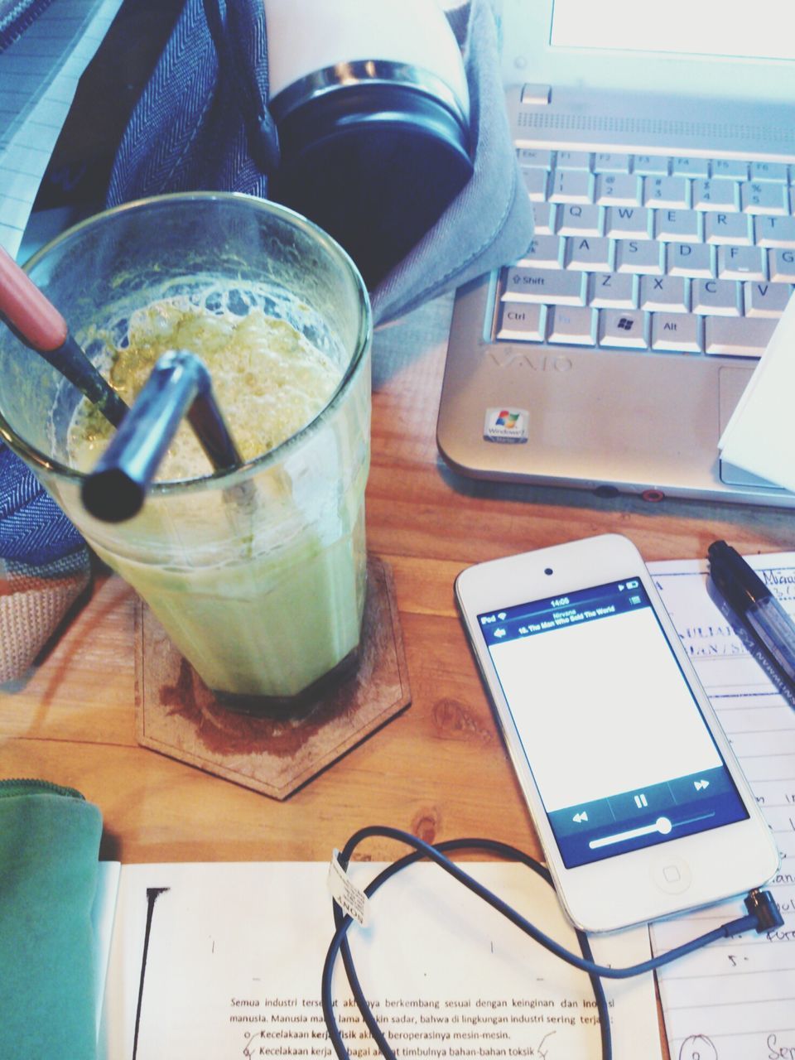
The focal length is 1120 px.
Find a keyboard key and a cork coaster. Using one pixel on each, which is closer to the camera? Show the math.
Keyboard key: at (544, 286), depth ≈ 39.7 cm
Cork coaster: at (269, 738), depth ≈ 34.1 cm
Comparison: 34.1 < 39.7
Closer to the camera: cork coaster
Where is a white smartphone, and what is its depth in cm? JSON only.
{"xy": [612, 734], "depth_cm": 33.1}
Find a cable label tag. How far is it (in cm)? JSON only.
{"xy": [348, 893], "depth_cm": 30.9}
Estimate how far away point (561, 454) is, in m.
0.37
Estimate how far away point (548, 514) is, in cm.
37.6
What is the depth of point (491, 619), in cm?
35.0
